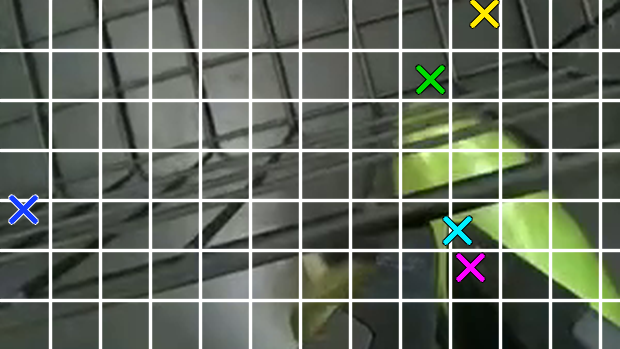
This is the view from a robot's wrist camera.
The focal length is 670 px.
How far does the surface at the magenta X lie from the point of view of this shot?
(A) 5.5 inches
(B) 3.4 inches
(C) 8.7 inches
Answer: (B) 3.4 inches
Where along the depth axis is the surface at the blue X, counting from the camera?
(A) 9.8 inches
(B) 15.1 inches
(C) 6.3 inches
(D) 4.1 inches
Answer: (A) 9.8 inches
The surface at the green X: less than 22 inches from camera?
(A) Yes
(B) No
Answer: (A) Yes
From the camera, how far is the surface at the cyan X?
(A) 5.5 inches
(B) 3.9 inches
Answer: (B) 3.9 inches
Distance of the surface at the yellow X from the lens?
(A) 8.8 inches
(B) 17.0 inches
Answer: (A) 8.8 inches
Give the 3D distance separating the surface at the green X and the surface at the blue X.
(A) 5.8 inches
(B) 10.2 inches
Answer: (A) 5.8 inches
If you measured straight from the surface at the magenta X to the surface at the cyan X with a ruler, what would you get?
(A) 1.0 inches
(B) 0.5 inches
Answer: (B) 0.5 inches
